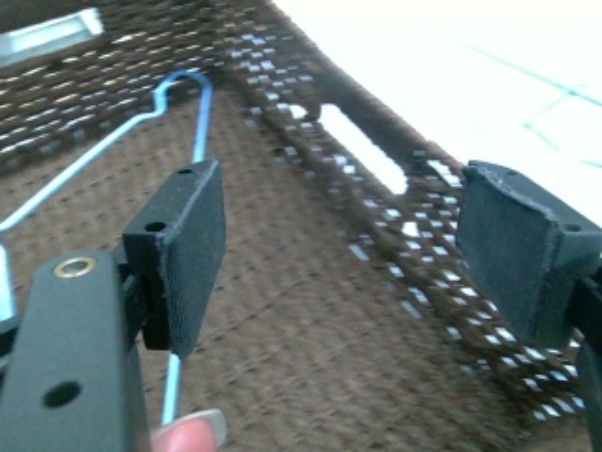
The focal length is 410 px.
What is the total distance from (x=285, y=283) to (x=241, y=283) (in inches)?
1.12

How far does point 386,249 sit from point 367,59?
24.1 cm

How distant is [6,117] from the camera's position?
11.51 inches

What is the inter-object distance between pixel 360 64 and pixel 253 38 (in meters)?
0.154

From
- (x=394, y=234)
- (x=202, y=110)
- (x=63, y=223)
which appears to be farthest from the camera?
(x=202, y=110)

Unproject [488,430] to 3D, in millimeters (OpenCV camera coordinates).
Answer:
(108, 118, 230)

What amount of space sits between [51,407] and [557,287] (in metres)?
0.088

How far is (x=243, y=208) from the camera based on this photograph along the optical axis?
0.303 meters

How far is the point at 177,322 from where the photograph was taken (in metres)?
0.084

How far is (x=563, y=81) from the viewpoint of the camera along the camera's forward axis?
41.8 centimetres

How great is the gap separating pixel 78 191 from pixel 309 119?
176 millimetres

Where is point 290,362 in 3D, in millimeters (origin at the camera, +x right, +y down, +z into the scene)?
(-6, 82, 245)

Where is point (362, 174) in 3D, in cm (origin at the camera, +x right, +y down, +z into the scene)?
(3.9, -3.3, 25.8)

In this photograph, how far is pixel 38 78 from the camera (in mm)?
287

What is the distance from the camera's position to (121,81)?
328 millimetres

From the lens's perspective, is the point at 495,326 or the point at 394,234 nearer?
the point at 495,326

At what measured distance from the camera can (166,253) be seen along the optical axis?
7.7 cm

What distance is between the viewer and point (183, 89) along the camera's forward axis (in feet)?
1.184

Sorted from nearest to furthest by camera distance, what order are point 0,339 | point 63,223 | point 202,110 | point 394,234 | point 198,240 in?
1. point 0,339
2. point 198,240
3. point 394,234
4. point 63,223
5. point 202,110

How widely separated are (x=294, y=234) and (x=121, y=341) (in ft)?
0.773

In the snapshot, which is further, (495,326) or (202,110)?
(202,110)

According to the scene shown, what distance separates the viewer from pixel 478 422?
0.762 feet

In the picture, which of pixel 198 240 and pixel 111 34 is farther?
pixel 111 34
